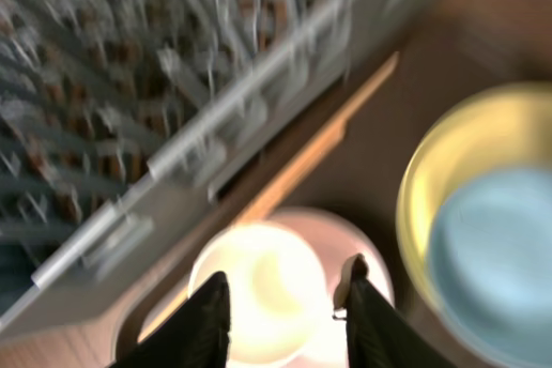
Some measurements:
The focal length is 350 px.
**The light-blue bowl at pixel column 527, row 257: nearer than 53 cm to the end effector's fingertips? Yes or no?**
Yes.

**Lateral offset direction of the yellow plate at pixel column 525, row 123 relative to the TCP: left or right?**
right

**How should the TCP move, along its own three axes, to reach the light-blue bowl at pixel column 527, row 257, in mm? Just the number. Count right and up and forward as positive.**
[173, -84, 128]

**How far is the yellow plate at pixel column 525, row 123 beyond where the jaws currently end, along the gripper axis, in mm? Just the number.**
180

